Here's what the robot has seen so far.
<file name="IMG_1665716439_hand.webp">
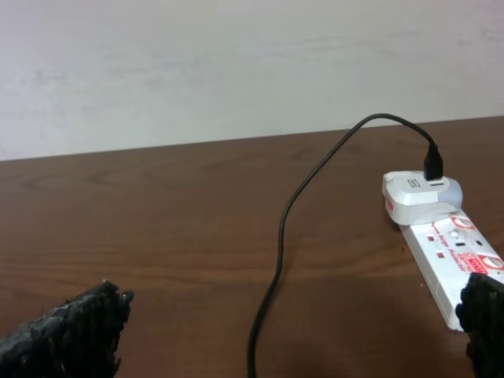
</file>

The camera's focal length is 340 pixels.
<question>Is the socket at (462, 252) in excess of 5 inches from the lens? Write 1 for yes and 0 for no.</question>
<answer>1</answer>
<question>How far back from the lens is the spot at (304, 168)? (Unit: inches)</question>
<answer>19.8 inches</answer>
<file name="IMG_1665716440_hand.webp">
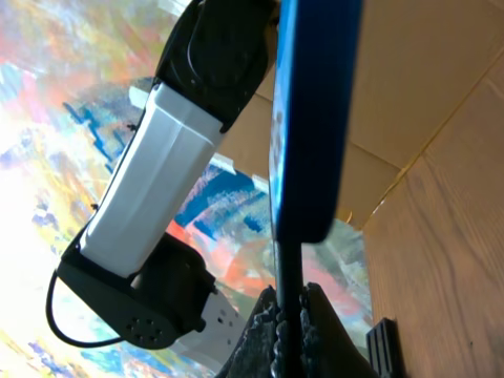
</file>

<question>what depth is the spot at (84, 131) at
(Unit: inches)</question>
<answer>38.8 inches</answer>
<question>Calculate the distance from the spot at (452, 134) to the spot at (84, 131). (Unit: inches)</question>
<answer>36.9 inches</answer>
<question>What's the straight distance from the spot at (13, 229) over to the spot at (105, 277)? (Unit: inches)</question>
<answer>43.6 inches</answer>
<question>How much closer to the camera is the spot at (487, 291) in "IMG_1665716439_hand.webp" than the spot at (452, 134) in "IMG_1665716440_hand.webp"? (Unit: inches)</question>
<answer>23.7 inches</answer>
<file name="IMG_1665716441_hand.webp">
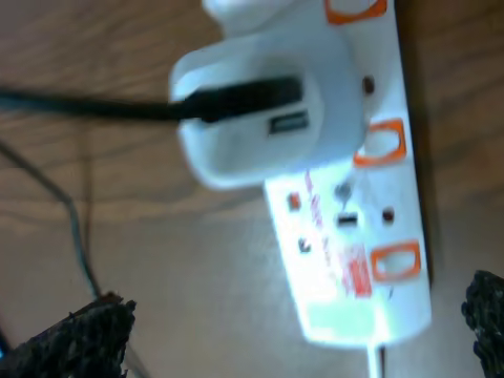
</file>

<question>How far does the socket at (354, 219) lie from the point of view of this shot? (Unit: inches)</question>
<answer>5.7 inches</answer>
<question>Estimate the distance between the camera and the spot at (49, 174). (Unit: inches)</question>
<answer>9.9 inches</answer>
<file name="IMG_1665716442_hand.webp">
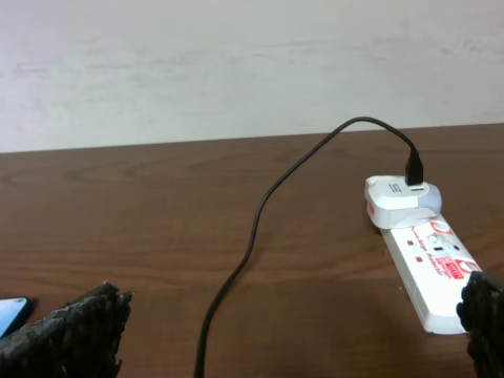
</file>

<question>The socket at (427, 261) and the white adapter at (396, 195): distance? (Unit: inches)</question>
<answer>2.8 inches</answer>
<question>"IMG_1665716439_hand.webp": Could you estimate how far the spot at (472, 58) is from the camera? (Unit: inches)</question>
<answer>20.5 inches</answer>
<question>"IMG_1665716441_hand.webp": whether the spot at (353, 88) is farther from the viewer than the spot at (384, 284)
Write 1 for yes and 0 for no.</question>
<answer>0</answer>
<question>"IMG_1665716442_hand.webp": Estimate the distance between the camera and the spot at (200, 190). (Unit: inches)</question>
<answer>19.0 inches</answer>
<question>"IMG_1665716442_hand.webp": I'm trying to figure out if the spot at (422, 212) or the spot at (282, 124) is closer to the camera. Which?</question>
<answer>The spot at (422, 212)</answer>
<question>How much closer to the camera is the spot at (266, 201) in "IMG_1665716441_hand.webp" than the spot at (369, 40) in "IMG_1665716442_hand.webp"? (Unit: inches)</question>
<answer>13.3 inches</answer>
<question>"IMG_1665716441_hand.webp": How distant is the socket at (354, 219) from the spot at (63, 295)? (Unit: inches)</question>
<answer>10.4 inches</answer>
